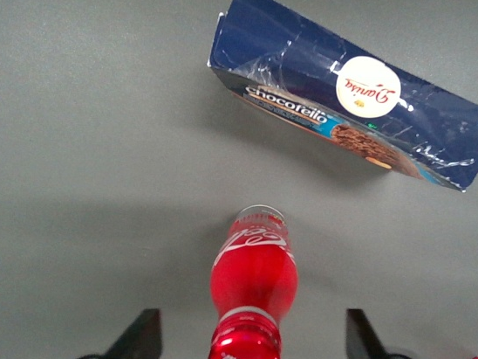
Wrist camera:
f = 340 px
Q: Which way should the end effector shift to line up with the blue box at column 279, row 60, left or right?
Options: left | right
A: right
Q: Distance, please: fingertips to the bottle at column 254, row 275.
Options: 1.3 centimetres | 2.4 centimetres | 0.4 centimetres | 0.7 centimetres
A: 2.4 centimetres
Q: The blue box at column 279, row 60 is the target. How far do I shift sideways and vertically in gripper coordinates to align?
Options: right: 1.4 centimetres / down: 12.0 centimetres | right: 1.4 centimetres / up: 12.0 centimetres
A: right: 1.4 centimetres / up: 12.0 centimetres
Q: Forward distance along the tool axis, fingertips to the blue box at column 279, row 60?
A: 2.3 centimetres
